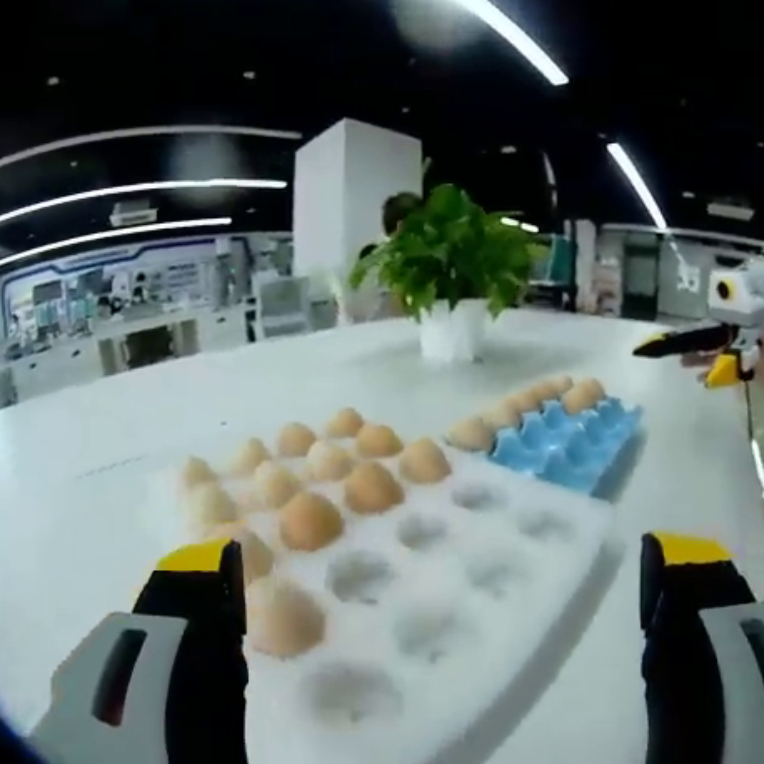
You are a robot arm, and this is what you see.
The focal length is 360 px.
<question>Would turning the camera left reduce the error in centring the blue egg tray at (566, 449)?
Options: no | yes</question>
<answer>no</answer>
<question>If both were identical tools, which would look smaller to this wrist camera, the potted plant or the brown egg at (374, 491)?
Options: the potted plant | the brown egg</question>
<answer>the potted plant</answer>
